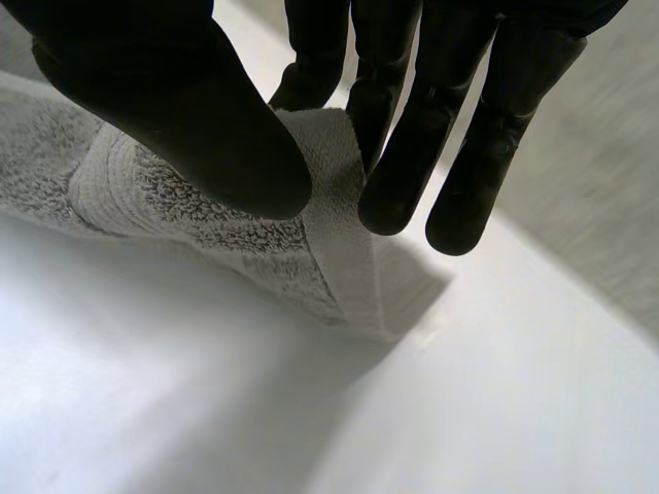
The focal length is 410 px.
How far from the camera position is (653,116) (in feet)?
1.588

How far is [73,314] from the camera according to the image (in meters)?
0.238

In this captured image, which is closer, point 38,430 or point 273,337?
point 38,430

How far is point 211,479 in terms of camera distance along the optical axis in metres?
0.212

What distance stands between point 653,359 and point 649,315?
65 mm

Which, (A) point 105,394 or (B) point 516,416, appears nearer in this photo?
(A) point 105,394

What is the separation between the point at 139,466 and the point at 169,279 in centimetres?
11.7

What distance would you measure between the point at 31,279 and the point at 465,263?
41.3cm

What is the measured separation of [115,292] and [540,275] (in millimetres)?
515

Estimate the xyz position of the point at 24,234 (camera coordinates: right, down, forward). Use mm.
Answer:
(-192, -6, 256)

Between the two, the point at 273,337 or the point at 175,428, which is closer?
the point at 175,428

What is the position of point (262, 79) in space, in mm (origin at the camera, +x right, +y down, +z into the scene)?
(-92, -235, 580)

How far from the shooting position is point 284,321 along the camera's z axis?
0.292 meters

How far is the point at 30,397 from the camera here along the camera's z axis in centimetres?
20.4

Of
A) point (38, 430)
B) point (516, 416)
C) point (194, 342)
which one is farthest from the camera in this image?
point (516, 416)

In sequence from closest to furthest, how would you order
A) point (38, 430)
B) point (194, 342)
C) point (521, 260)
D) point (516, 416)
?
point (38, 430) → point (194, 342) → point (516, 416) → point (521, 260)

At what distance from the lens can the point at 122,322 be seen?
0.248 m

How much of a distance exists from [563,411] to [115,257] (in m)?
0.407

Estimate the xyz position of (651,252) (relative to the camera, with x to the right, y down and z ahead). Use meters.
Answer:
(0.432, 0.012, 0.533)

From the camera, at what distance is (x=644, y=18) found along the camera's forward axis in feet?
1.505

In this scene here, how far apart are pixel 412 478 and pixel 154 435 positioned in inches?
6.44

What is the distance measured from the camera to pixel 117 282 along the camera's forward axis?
26.2 centimetres

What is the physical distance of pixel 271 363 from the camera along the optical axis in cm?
26.9
